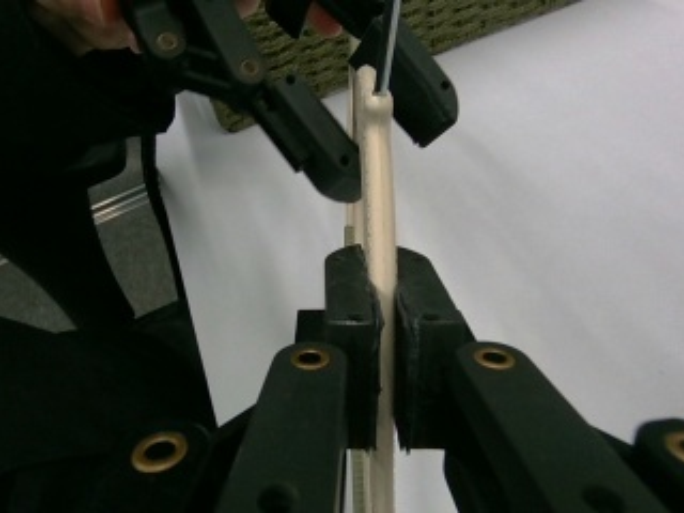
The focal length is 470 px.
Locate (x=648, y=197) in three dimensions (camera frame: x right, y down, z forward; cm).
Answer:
(17.4, -3.3, 26.6)

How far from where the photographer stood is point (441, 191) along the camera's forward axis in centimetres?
29.6

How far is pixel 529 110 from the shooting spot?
1.083ft

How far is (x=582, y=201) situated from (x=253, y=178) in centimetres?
21.5

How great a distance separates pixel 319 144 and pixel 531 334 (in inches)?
6.08

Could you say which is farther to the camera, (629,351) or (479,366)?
(629,351)

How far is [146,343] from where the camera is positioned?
0.363 metres

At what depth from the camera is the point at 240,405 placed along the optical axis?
0.752 feet

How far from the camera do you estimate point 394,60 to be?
14.5 centimetres

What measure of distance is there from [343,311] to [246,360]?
17.7 cm

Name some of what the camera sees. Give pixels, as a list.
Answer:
- hanger [375, 182]

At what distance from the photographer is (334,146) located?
0.430ft

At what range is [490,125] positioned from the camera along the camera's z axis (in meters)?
0.327

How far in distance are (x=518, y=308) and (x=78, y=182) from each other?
0.343 m

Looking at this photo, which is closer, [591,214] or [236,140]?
[591,214]

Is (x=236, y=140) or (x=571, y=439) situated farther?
(x=236, y=140)

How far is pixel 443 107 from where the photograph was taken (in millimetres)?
145

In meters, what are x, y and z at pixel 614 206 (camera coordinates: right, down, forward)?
(0.155, -0.029, 0.266)
